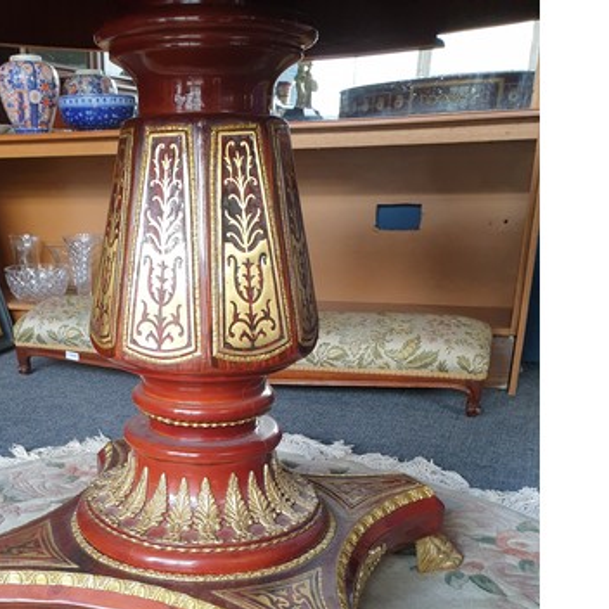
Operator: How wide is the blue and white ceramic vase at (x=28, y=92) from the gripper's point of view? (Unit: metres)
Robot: 0.15
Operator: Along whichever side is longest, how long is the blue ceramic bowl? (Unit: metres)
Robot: 0.19
